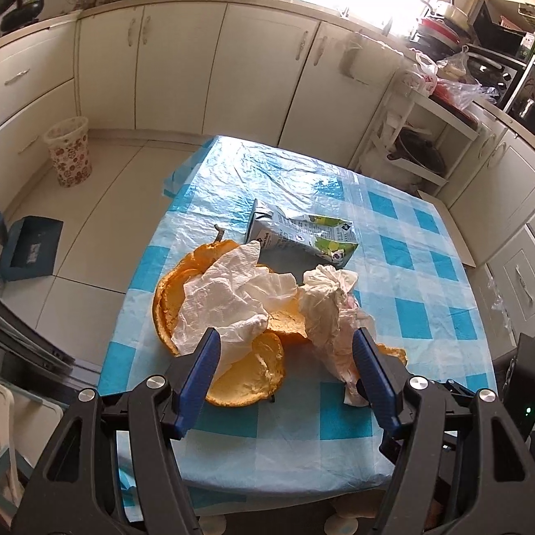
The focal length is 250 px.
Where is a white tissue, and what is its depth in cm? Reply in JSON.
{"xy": [235, 296], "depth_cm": 18.3}
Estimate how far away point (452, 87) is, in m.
0.651
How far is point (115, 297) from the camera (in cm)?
61.7
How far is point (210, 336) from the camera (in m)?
0.109
